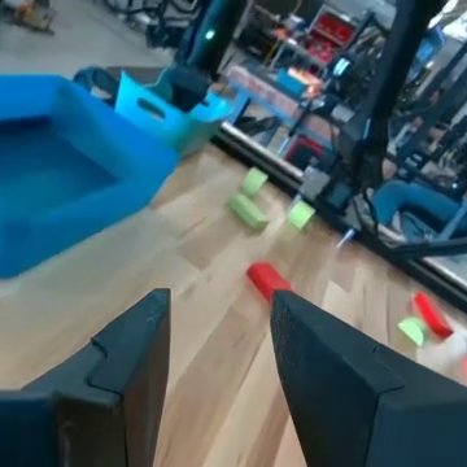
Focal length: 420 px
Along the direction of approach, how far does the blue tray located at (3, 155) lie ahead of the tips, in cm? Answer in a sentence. Counting only the direction the gripper points, the blue tray located at (3, 155) is ahead of the jaw tips by 34.2 cm.
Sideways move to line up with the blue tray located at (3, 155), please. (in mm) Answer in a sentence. To be in line with the blue tray located at (3, 155), the fingertips should slide 205 mm to the left.
